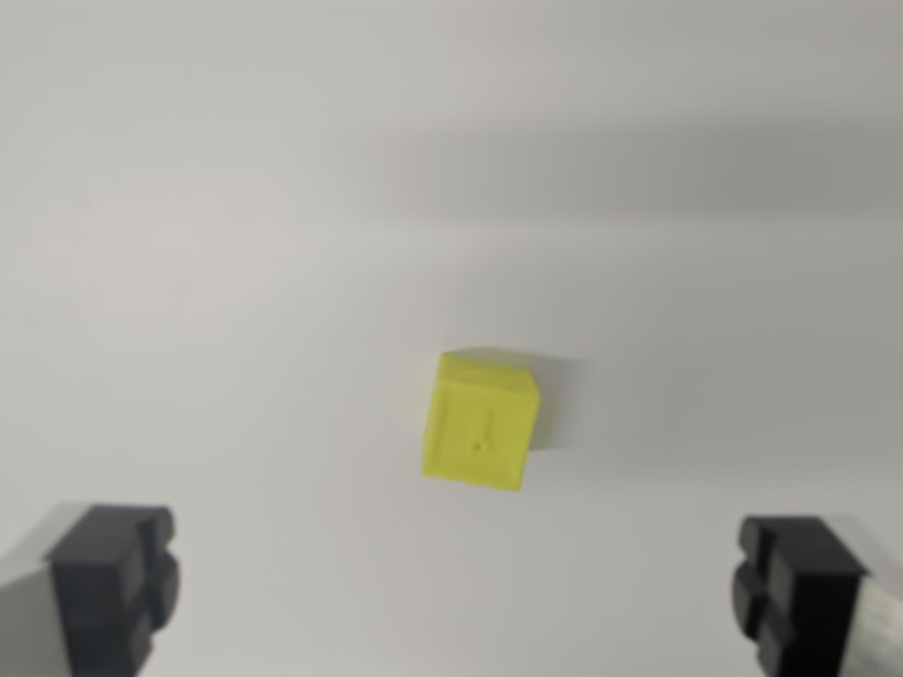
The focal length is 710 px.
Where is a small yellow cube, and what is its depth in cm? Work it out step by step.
Position in the image: (484, 409)
Endpoints: (469, 481), (493, 363)
Size in pixels = √((493 − 469)² + (481 − 363)²) = 120 px
Physical size ≈ 6.7 cm
Depth = focal length × physical size / size in pixels = 710 × 6.7 / 120 = 39.6 cm
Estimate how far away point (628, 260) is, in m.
0.400
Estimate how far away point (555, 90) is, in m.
0.378
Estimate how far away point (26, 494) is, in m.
0.430
